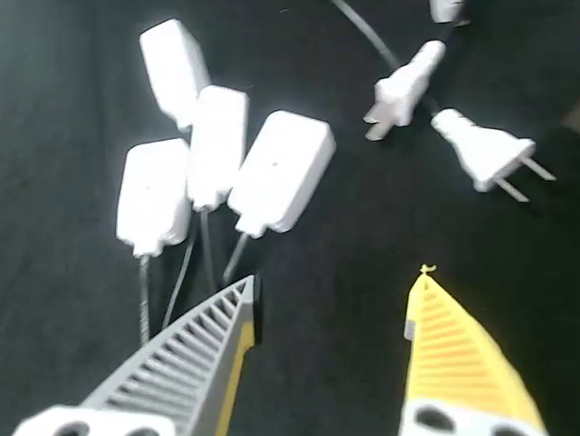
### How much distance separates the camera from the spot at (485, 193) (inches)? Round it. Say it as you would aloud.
Seven inches

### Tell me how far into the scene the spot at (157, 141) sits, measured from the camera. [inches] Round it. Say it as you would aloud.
Nine inches

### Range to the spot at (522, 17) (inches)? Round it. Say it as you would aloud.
Eight inches

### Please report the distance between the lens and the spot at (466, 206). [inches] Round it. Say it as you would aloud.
Seven inches

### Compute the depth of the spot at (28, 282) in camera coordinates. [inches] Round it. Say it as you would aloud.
Nine inches

